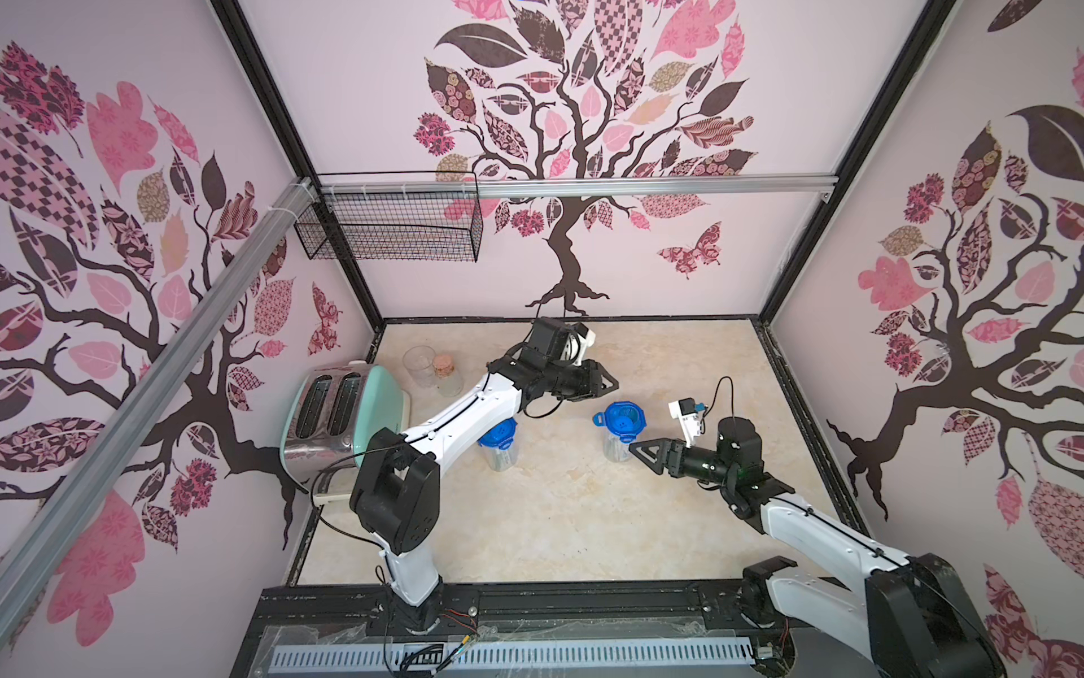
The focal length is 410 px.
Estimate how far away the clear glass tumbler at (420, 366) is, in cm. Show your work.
Actual span: about 11.7 cm
Endpoints: (420, 344), (420, 388)
Span in the image = 388 - 344 = 44 px
Distance = focal length * actual span / span in the image = 410 * 11.7 / 44 = 109.0 cm
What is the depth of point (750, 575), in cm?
68.4
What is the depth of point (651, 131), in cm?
87.3
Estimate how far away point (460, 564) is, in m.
0.814
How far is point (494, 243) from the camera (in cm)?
108.6
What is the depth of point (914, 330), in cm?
77.3
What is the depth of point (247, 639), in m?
0.733
